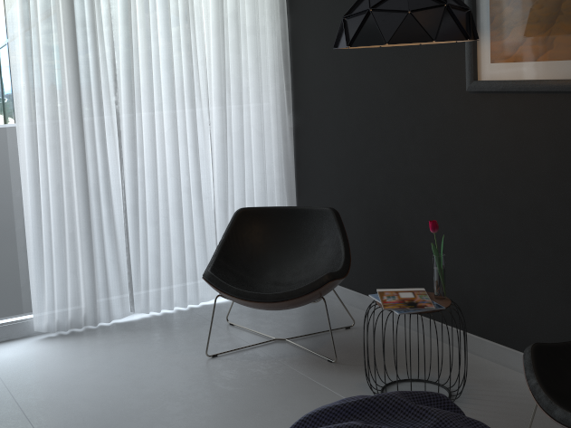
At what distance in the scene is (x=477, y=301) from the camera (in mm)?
4142

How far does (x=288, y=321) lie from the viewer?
480 centimetres

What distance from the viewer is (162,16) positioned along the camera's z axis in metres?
4.77

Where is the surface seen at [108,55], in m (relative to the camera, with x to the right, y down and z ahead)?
(-1.05, -0.94, 4.63)

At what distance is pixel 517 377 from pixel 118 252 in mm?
2351

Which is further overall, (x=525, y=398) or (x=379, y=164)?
(x=379, y=164)

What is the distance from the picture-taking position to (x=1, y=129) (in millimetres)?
4467

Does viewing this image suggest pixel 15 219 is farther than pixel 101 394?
Yes

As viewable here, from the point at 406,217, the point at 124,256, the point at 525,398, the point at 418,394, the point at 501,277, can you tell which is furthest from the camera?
the point at 124,256

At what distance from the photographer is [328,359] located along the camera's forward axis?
13.6ft

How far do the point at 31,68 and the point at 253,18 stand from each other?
1491 mm

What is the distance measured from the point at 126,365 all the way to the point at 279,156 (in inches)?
71.5

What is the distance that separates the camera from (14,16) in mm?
4294

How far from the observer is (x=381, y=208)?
4687mm

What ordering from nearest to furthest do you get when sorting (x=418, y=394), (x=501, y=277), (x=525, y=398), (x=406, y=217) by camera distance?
(x=418, y=394) → (x=525, y=398) → (x=501, y=277) → (x=406, y=217)

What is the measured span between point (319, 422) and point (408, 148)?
8.28 feet

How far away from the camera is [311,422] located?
2123 millimetres

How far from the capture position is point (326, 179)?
5.12 meters

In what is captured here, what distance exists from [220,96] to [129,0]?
33.1 inches

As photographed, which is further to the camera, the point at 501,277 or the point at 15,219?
the point at 15,219

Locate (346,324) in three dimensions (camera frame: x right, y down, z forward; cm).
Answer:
(35, 64, 473)

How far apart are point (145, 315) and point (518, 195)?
240 centimetres

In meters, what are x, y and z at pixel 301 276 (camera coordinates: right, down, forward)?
(0.09, 0.35, 4.51)
